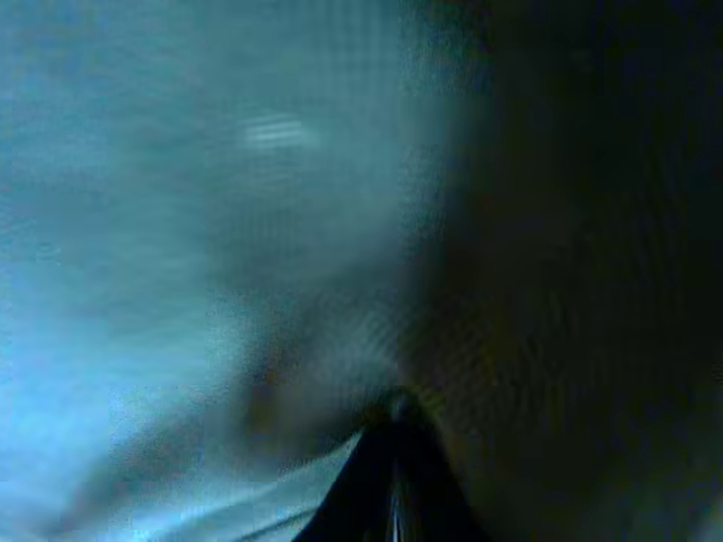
**What distance is the spot at x=232, y=110 from the camera at? Roughly is fine.**
Around 3 inches.

**Calculate the distance from the spot at x=232, y=110 to the spot at x=68, y=76. Roughly is fine.**
Straight line: 1 inch.

**What's the camera depth reading for the spot at x=311, y=182? Roughly is fine.**
I'd say 4 inches.

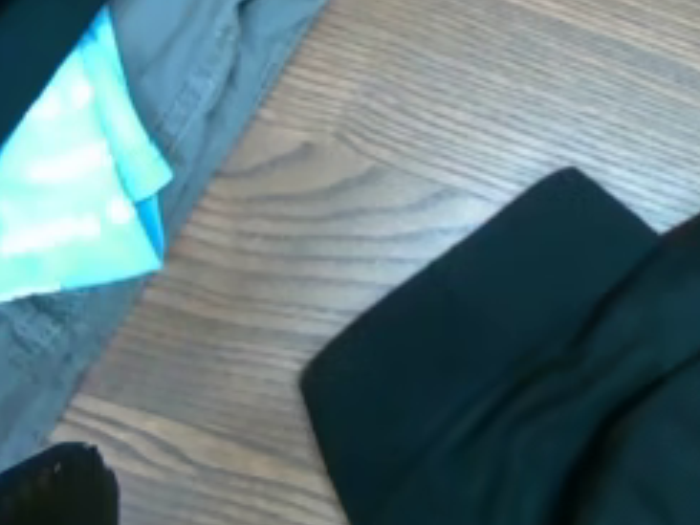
**What distance is the spot at x=543, y=514 from the camera at? Roughly is fine.**
Around 15 inches.

**Calculate the distance from the spot at x=537, y=325 to the spot at x=583, y=454. Roughly is fine.**
Straight line: 2 inches.

**What's the camera depth reading for the spot at x=583, y=454? Roughly is fine.**
I'd say 15 inches.

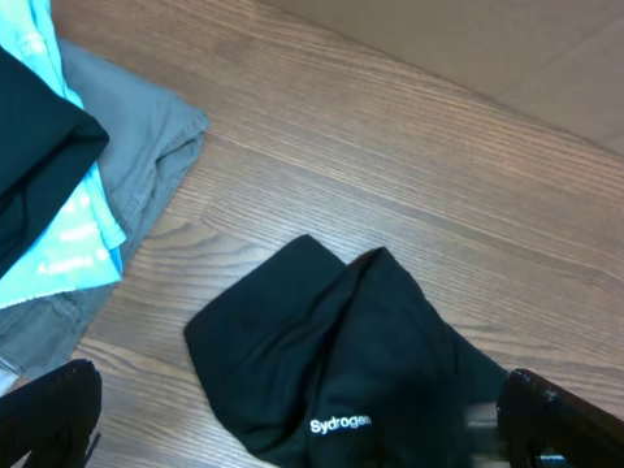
**What distance is the spot at x=43, y=176 from the camera at? Roughly is fine.**
Around 11 inches.

**Calculate the distance from the spot at x=177, y=325 to the spot at x=529, y=321. Roughly is fine.**
Straight line: 14 inches.

**What's the camera depth reading for the spot at x=618, y=95? Roughly is fine.**
I'd say 17 inches.

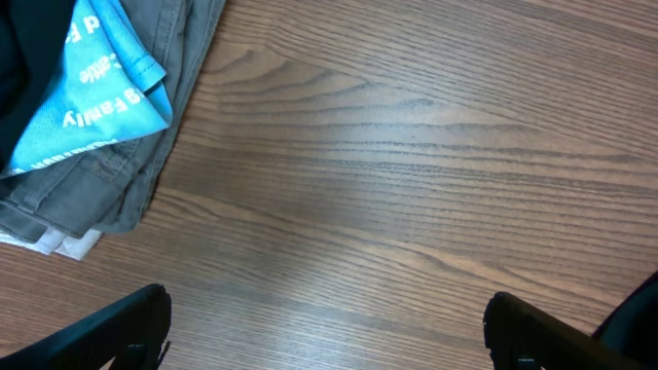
**What distance is the spot at x=242, y=244 from the camera at? Roughly is fine.**
Around 11 inches.

**Calculate the distance from the spot at x=65, y=173 to the spot at x=75, y=40. Roughly is fine.**
Straight line: 3 inches.

**What's the camera depth reading for the spot at x=71, y=115? Roughly is fine.**
I'd say 7 inches.

